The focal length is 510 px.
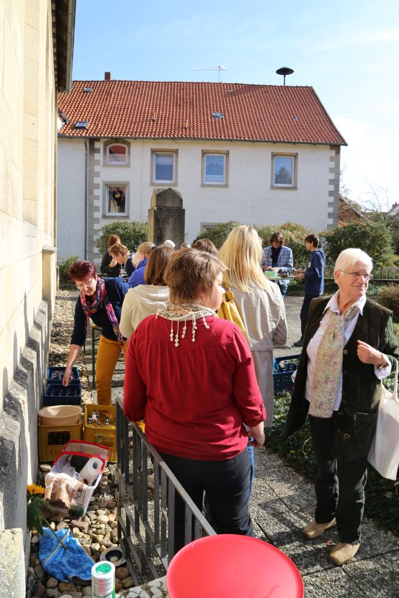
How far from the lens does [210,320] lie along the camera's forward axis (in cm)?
230

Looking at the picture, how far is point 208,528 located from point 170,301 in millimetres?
1009

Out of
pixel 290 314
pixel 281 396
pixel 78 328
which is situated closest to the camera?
pixel 78 328

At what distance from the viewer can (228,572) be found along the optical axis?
139cm

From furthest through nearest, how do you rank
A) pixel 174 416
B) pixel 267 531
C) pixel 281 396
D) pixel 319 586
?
pixel 281 396 > pixel 267 531 > pixel 319 586 > pixel 174 416

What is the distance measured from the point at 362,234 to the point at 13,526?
67.1 feet

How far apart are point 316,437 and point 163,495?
4.21 ft

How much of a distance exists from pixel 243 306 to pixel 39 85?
3.98m

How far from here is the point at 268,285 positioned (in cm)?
353

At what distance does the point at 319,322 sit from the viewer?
10.9 ft

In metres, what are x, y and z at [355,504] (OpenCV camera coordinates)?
(0.97, 1.27, 3.20)

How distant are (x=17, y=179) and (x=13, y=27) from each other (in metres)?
1.08

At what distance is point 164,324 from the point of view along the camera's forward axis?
92.6 inches

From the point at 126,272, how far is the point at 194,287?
8.00 meters

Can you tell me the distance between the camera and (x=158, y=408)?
8.05 ft

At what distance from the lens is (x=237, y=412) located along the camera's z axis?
97.1 inches

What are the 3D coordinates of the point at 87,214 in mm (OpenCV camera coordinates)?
(-5653, -4253, 25627)

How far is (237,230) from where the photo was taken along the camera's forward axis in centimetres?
347

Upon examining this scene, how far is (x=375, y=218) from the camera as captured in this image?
1014 inches

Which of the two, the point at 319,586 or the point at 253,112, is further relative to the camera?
the point at 253,112

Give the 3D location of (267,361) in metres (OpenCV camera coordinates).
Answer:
(0.47, 0.43, 3.50)

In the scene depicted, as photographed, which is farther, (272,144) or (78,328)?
(272,144)

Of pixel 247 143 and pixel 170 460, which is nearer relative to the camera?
pixel 170 460
